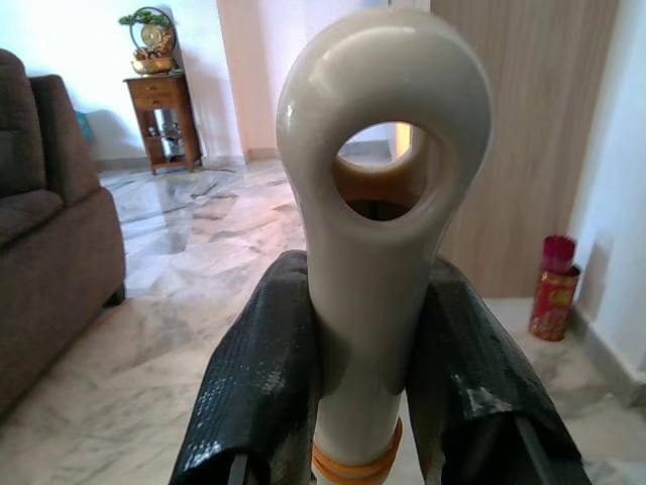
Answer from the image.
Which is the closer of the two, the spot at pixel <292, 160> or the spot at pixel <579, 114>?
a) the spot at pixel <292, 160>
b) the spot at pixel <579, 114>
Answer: a) the spot at pixel <292, 160>
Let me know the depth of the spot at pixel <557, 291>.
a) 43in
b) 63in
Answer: a) 43in
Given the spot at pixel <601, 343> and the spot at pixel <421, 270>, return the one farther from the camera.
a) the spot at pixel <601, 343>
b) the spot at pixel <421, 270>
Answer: a) the spot at pixel <601, 343>
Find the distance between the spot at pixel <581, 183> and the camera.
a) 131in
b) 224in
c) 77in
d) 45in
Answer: d) 45in
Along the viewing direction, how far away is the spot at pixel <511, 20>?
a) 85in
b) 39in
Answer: b) 39in
